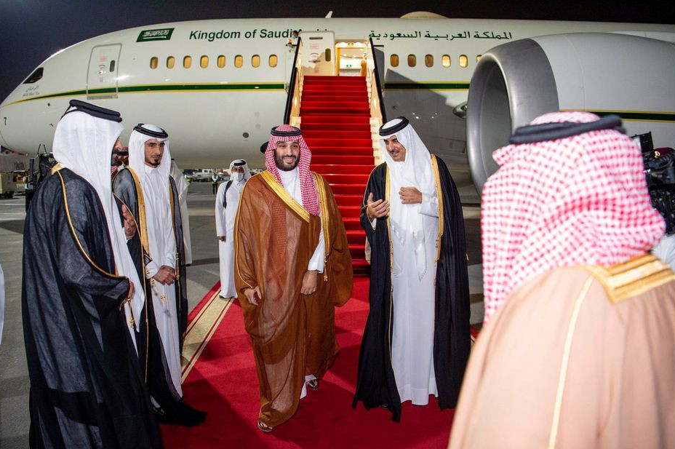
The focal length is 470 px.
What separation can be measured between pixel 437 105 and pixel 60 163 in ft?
25.1

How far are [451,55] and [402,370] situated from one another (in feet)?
23.8

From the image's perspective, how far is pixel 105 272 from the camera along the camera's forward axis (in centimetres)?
178

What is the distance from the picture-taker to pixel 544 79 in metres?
3.89

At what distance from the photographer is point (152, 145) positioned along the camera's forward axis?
302 cm

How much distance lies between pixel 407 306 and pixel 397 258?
0.30 metres

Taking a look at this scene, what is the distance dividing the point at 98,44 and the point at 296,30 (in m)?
3.94

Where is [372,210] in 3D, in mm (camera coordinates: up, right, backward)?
(82, 206, -2796)

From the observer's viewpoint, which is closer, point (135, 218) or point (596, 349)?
point (596, 349)

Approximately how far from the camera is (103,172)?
1.96 m

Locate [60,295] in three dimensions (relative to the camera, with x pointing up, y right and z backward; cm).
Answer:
(-27, -106, -178)

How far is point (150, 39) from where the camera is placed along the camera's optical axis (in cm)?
904

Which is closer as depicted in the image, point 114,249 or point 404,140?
point 114,249

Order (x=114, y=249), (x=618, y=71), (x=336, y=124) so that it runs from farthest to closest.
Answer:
(x=336, y=124), (x=618, y=71), (x=114, y=249)

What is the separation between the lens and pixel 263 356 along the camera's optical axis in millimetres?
2678

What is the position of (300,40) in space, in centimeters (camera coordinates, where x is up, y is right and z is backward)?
(341, -68, -867)

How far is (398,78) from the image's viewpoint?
28.5ft

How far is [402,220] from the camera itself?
2953 millimetres

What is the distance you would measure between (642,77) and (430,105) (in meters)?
4.83

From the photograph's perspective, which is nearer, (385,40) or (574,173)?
(574,173)

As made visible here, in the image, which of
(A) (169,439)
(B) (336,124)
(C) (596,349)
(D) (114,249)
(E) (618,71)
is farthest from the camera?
(B) (336,124)

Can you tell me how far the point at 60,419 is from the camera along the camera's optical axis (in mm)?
1801

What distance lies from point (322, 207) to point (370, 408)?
125 cm
